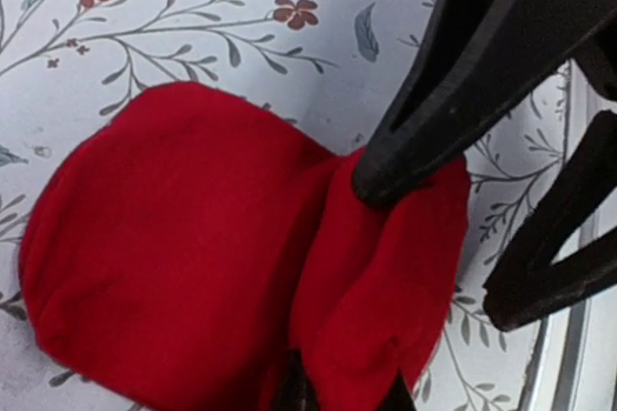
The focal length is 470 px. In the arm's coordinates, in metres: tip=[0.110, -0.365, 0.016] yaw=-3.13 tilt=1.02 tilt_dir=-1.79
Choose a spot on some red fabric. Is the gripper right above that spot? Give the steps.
Red fabric: at (202, 242)
Where the gripper would land: (319, 378)
Error right in the picture ≈ -0.032 m
Error up in the picture ≈ 0.030 m
Picture right, in the arm's axes = (cos(yaw), sin(yaw)) = (cos(-3.13), sin(-3.13)) = (-1.000, -0.012)
Picture up, in the arm's axes = (-sin(yaw), cos(yaw)) = (0.012, -1.000)
Move = error right × picture right + error up × picture up = -0.032 × (-1.000, -0.012) + 0.030 × (0.012, -1.000) = (0.032, -0.030) m
Target = tip + move = (0.110, -0.365) + (0.032, -0.030) = (0.142, -0.395) m
Distance to move = √(0.032² + (-0.030)²) = 0.044 m
Lined up (within 0.02 m)? 0.044 ≥ 0.02, so no
